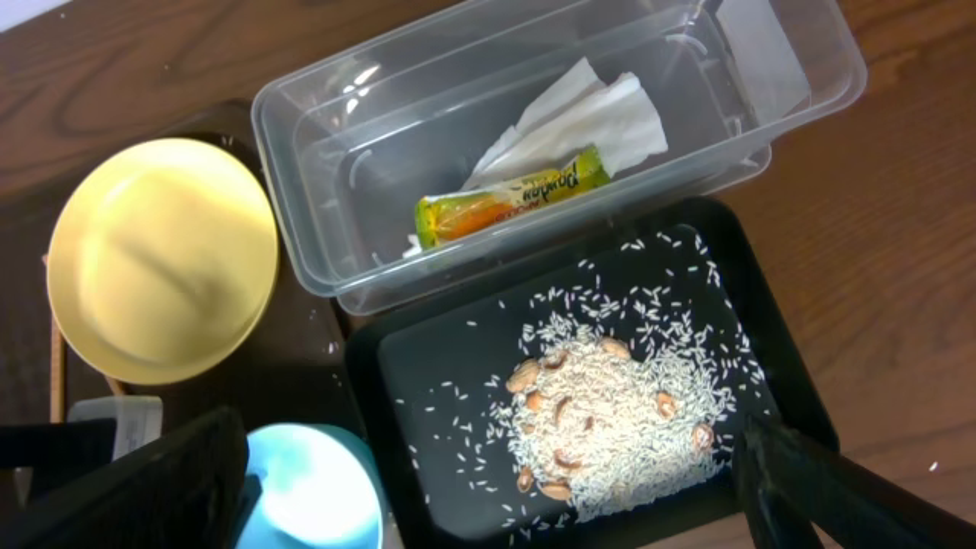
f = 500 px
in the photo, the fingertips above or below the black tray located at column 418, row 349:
below
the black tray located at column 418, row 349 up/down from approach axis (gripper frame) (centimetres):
down 13
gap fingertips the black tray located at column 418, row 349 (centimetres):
27
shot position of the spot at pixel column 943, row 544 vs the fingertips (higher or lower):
lower
